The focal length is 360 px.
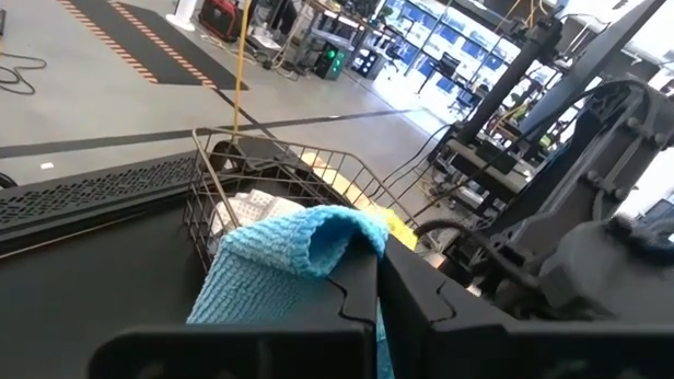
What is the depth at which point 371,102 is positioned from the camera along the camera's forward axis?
4927 mm

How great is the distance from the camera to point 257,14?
408.8 cm

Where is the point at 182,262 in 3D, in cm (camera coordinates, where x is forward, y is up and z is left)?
(40.4, -8.3, 17.6)

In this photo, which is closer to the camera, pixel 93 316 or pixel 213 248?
pixel 93 316

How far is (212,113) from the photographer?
246.7 centimetres

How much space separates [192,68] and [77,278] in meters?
2.915

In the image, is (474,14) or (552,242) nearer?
(552,242)

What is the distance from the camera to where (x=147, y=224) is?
0.423 meters

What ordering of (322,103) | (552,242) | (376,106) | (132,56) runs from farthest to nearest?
(376,106) → (322,103) → (132,56) → (552,242)

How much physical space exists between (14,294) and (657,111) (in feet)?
1.865

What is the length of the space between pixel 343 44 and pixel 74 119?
360.4cm

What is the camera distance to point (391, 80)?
16.887 ft

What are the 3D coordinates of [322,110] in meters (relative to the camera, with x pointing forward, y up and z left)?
(3.679, 0.822, 0.152)

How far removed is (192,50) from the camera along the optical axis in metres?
3.172

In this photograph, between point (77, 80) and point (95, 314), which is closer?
point (95, 314)

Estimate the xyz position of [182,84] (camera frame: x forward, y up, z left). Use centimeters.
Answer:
(257.2, 75.6, 111.9)

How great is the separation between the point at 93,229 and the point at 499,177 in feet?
3.011

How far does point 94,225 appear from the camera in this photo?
15.10 inches

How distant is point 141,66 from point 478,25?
13.100 ft

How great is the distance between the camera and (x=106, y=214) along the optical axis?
0.392 metres

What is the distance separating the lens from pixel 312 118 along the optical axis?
3.364 m

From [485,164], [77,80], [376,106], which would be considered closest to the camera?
[485,164]

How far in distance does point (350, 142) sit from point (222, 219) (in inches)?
118.50
